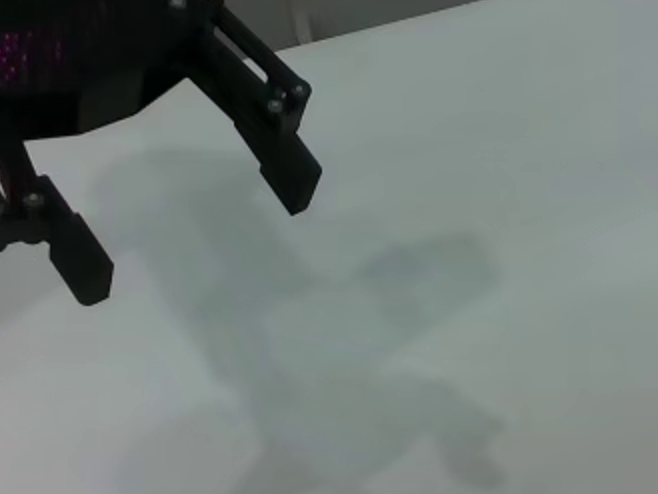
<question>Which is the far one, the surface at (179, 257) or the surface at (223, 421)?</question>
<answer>The surface at (179, 257)</answer>
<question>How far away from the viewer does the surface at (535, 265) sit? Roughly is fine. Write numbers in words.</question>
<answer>Fifty-five centimetres</answer>
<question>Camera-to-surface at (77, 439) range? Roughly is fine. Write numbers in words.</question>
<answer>Fifty centimetres</answer>
